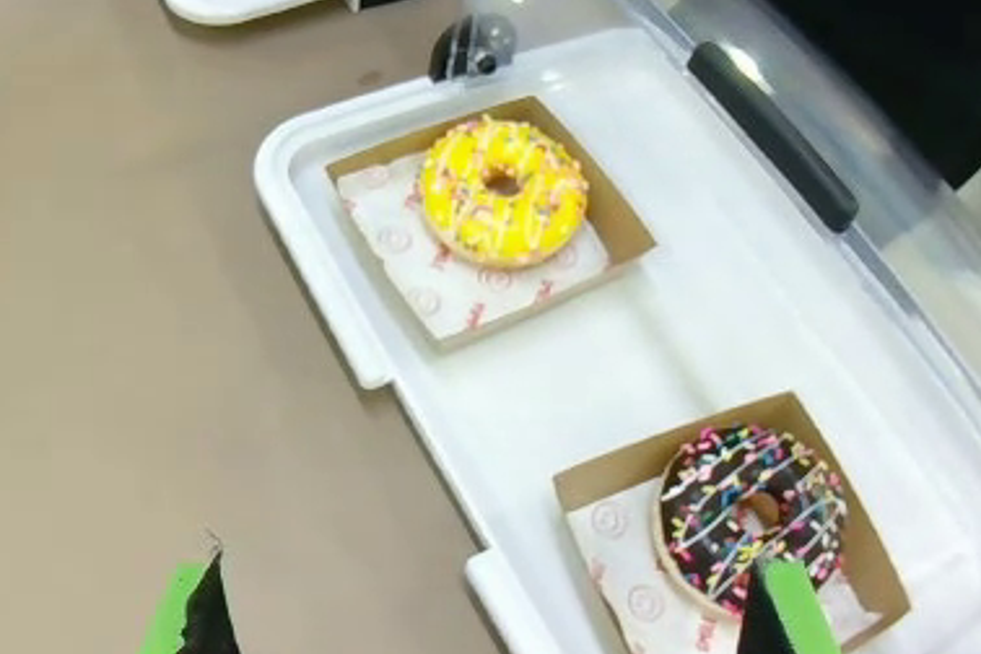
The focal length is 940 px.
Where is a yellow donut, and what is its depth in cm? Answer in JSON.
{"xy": [504, 193], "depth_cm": 51.9}
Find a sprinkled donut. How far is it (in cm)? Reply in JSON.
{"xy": [746, 496], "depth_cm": 42.4}
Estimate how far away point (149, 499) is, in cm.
43.6
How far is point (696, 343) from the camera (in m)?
0.511
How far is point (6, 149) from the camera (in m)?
0.541
